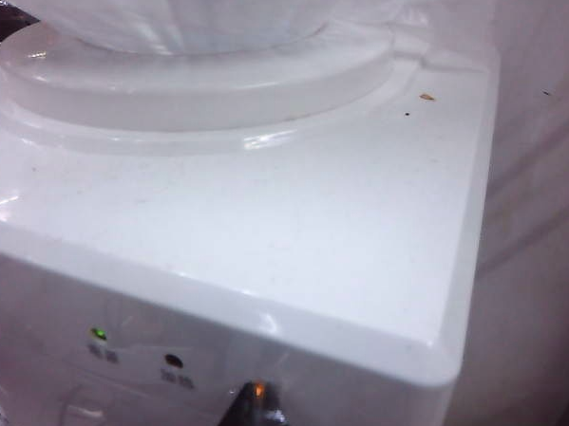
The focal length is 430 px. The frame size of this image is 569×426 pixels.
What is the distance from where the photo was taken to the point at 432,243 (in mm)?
110

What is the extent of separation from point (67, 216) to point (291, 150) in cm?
7.4

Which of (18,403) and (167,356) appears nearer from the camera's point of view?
(167,356)

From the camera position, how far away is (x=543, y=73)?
305mm

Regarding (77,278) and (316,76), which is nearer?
(77,278)

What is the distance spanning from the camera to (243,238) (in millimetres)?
114

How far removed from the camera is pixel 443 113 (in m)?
0.179

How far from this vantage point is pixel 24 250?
0.388 ft

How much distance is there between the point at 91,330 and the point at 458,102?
0.166 m

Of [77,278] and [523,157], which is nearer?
[77,278]

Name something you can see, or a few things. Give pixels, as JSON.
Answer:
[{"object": "water dispenser", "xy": [272, 236]}]

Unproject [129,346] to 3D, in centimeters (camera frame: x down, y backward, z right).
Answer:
(3.6, -11.7, -4.1)

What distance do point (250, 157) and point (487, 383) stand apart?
463 millimetres

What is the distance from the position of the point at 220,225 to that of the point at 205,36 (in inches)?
3.27

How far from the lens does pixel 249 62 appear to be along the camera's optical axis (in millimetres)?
171

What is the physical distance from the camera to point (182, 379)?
115 mm

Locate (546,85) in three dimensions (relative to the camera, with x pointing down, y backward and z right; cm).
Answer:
(-9.2, -30.9, 18.9)

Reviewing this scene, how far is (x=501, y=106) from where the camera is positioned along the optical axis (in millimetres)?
328
